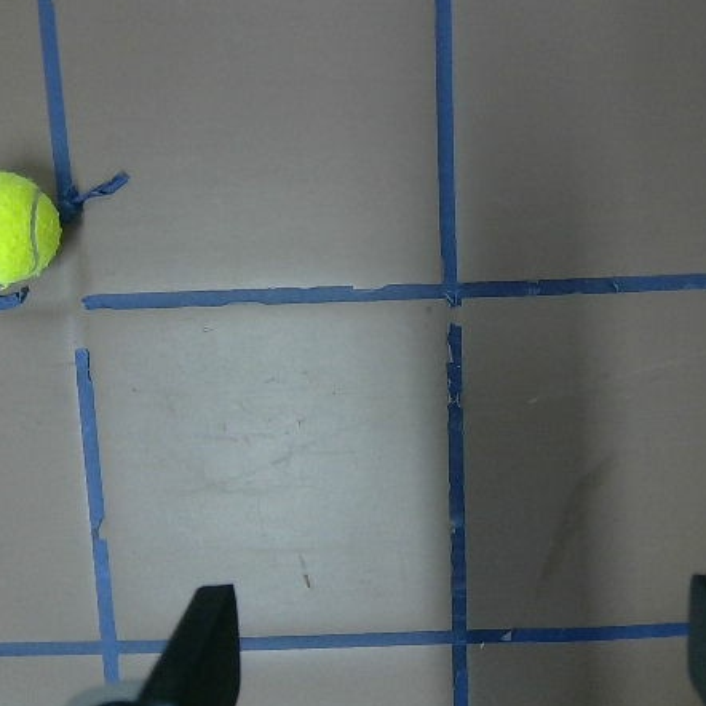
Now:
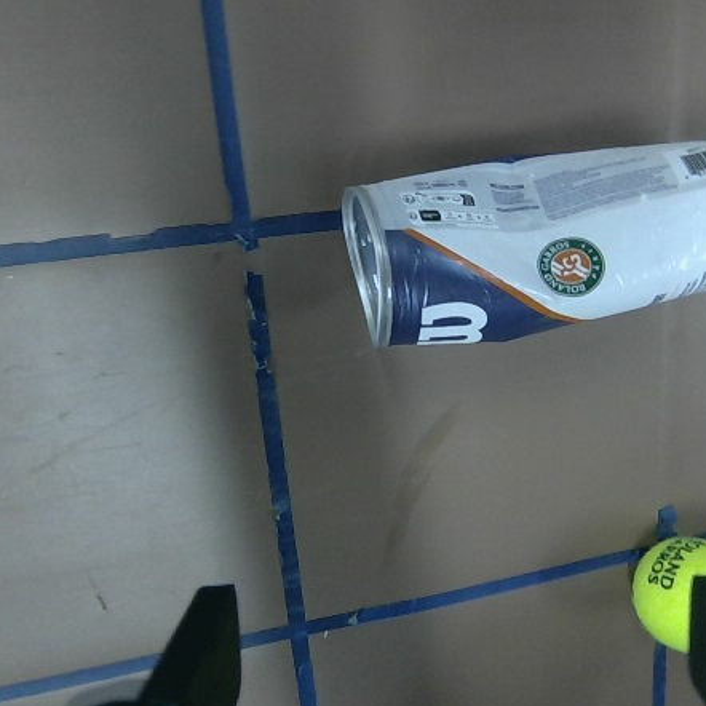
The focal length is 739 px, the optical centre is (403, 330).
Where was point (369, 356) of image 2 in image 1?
[541, 403]
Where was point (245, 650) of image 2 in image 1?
[413, 646]
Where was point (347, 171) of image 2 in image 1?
[538, 250]
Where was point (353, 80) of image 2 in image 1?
[548, 180]
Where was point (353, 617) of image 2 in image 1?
[508, 634]
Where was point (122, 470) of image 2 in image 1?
[336, 472]
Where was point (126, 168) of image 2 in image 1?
[371, 238]
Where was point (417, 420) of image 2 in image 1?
[578, 464]
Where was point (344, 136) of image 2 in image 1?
[537, 223]
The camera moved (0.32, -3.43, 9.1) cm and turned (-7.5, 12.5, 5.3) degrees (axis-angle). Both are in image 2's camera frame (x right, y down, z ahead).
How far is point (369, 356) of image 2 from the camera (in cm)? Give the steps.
Match in image 1: (541, 403)
Lens distortion: small
Without the rotation = (541, 403) rotated by (7.5, -12.5, -5.3) degrees = (380, 300)
Shift in y = 300 - 356 = -56 px
Pixels from centre = 300 - 330 = -30 px
Depth = (focal length * move down - pixels from centre * move ahead) / shift = (739 * (-3.43) - (-30) * 9.1) / (-56) = (-2534.77 - (-273)) / (-56) = -2261.77 / (-56) = 40.4 cm
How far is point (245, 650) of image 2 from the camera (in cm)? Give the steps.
Match in image 1: (413, 646)
Lens distortion: small
Without the rotation = (413, 646) rotated by (7.5, -12.5, -5.3) degrees = (277, 546)
Shift in y = 546 - 650 = -104 px
Pixels from centre = 546 - 330 = 216 px
Depth = (focal length * move down - pixels from centre * move ahead) / shift = (739 * (-3.43) - 216 * 9.1) / (-104) = (-2534.77 - 1965.6) / (-104) = -4500.37 / (-104) = 43.3 cm
